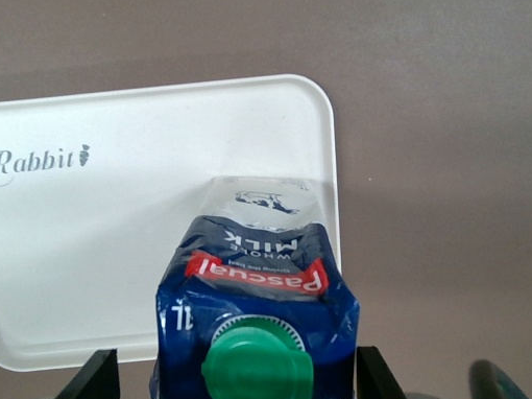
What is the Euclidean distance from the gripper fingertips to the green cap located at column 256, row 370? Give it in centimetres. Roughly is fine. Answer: approximately 4 centimetres
